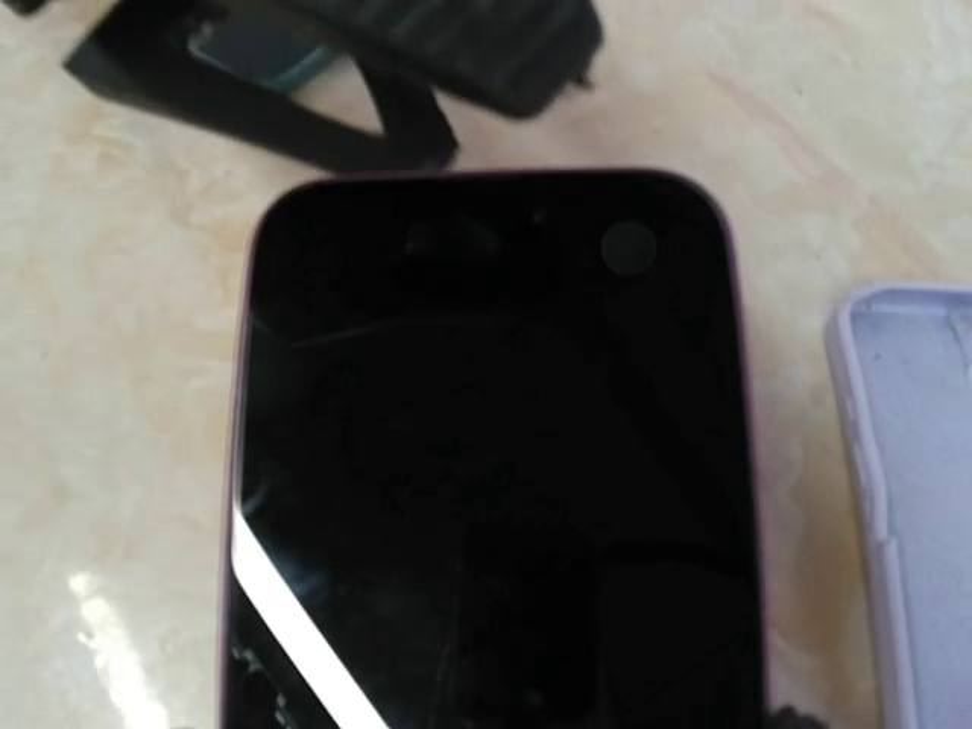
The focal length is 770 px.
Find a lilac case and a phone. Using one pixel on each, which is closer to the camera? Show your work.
Lilac case: at (899, 337), depth ≈ 18.8 cm
Phone: at (491, 520), depth ≈ 9.9 cm
Comparison: 9.9 < 18.8
Closer: phone
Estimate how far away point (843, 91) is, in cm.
23.7
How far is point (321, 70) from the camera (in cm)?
24.5
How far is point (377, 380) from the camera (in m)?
0.10
